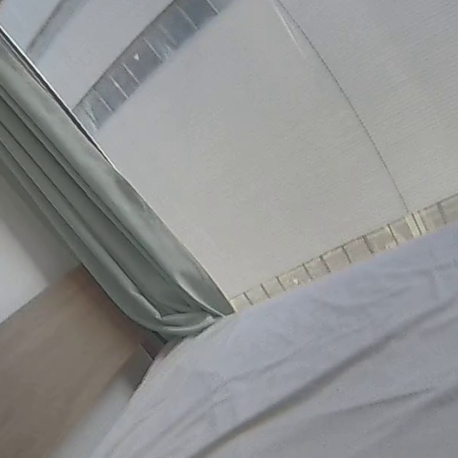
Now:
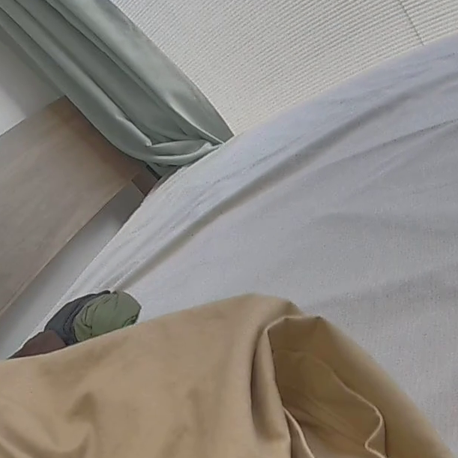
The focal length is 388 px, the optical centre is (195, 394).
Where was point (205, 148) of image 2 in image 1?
[207, 321]
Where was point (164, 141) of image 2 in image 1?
[172, 313]
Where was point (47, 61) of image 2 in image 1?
[69, 232]
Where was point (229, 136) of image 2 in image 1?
[228, 310]
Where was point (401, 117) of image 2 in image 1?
[387, 363]
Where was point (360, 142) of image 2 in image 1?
[355, 387]
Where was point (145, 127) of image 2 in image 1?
[156, 300]
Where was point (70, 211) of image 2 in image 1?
[87, 377]
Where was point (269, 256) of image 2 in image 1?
out of view
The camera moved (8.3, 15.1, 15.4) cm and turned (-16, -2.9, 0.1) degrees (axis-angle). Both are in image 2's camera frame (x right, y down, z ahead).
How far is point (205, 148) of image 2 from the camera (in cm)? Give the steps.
Match in image 1: (207, 321)
Lens distortion: too large to triangulate
Depth by eye ~ 115.6 cm
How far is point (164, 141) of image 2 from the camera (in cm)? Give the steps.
Match in image 1: (172, 313)
Lens distortion: too large to triangulate
Depth by eye ~ 116.0 cm
